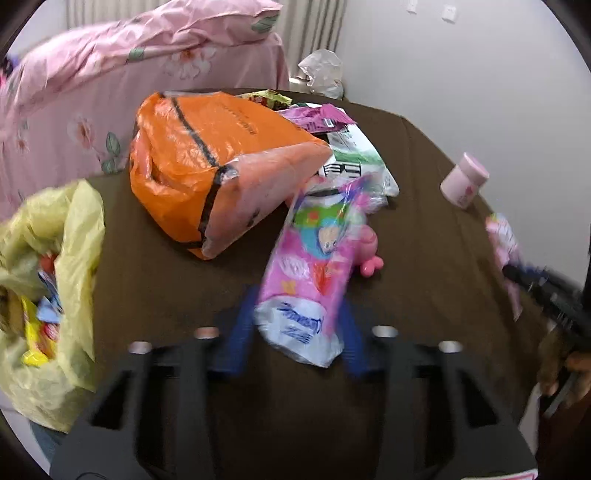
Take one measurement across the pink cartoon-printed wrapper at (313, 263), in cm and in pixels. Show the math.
True span ~ 4.3 cm
Edge pixels: (272, 253), (350, 273)
Span in pixels = sqrt((350 - 272)**2 + (273 - 253)**2) = 81 px
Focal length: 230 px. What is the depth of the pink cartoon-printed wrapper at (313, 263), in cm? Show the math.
Depth = focal length * true span / span in pixels = 230 * 4.3 / 81 = 12.2 cm
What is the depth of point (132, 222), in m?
0.13
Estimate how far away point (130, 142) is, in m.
0.39
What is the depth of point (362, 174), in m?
0.19
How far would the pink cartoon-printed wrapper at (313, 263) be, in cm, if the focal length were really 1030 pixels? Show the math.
Depth = focal length * true span / span in pixels = 1030 * 4.3 / 81 = 54.7 cm
